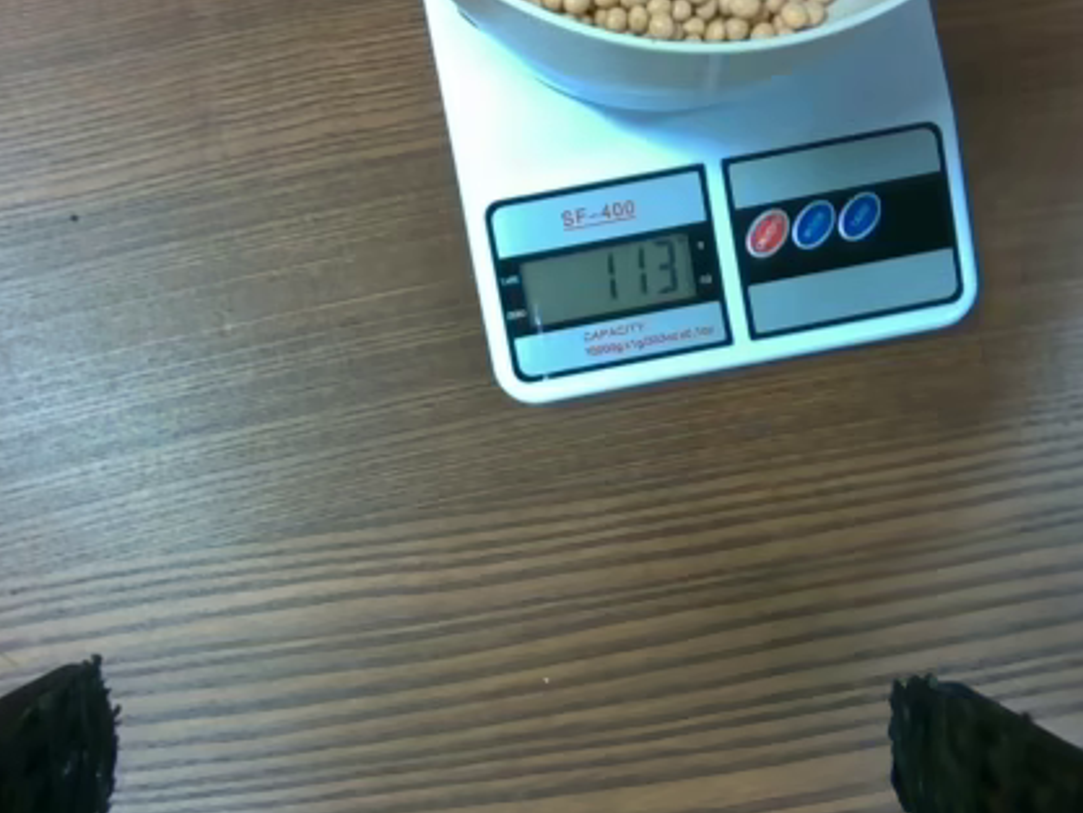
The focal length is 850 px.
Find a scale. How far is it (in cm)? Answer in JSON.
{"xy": [733, 235], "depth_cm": 25.6}
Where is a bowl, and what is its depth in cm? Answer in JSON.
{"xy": [629, 71], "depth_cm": 19.0}
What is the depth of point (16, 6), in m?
0.28
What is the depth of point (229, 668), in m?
0.27
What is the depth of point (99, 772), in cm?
9.4
